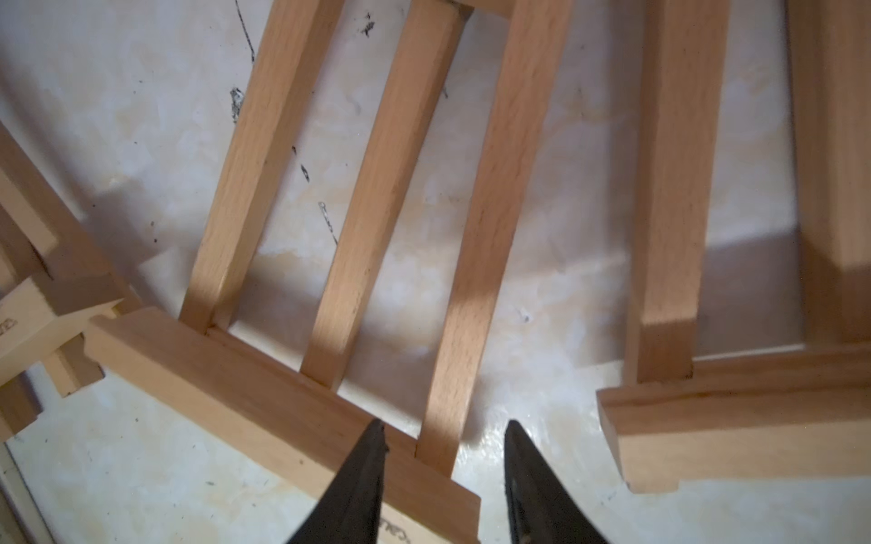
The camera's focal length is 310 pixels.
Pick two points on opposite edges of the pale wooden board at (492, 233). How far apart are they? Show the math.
Actual span ≈ 1.8 cm
Edges: (465, 227), (512, 238)
Span in the image = √((512 − 465)² + (238 − 227)²) = 48 px
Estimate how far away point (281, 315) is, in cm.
17.3
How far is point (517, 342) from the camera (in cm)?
14.8
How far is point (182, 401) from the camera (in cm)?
13.2
